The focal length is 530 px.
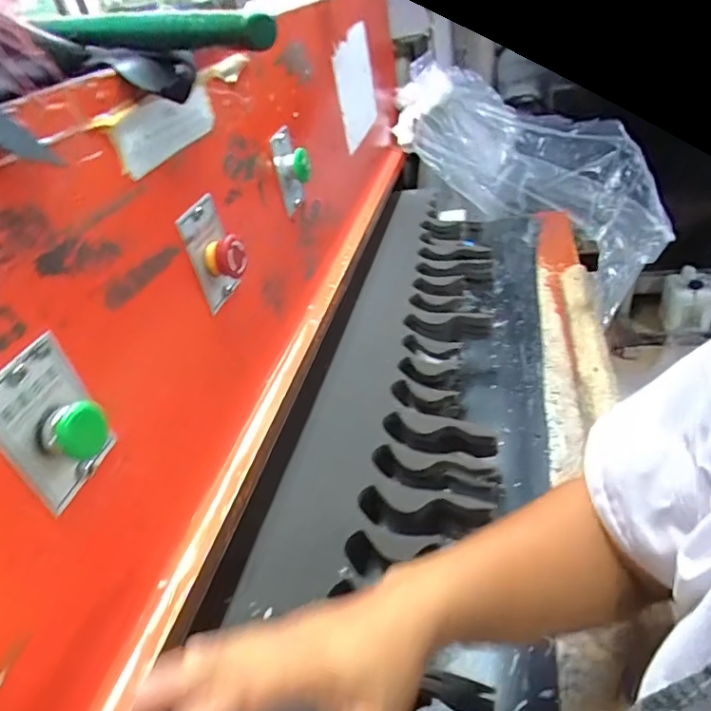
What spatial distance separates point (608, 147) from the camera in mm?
1220

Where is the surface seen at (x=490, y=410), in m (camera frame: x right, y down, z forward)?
(0.184, 0.075, 0.721)

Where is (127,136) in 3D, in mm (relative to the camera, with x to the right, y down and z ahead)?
(-155, -149, 360)

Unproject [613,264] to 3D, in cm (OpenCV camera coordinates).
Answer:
(58.6, -20.6, 119.8)

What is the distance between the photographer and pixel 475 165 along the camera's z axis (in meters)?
1.211

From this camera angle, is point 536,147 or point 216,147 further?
point 536,147

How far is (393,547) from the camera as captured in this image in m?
0.490

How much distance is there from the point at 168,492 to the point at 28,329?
0.978ft

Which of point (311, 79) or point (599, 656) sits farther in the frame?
point (311, 79)

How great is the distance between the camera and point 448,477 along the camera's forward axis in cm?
57.7

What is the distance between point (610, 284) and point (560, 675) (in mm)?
964

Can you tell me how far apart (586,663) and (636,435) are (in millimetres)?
242

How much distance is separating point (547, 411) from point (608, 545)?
33.5 cm

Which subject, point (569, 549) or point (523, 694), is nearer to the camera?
point (569, 549)

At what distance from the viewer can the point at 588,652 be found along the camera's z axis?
1.493ft

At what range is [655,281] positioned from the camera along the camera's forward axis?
7.572 feet

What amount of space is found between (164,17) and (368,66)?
1.775ft

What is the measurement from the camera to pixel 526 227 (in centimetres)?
114.6

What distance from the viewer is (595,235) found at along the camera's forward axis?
1183 millimetres

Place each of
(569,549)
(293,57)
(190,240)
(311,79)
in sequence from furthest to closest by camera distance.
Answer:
(311,79), (293,57), (190,240), (569,549)

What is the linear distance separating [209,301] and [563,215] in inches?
37.33

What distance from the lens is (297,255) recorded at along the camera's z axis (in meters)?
0.655

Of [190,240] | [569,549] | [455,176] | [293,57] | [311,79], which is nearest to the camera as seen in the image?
[569,549]
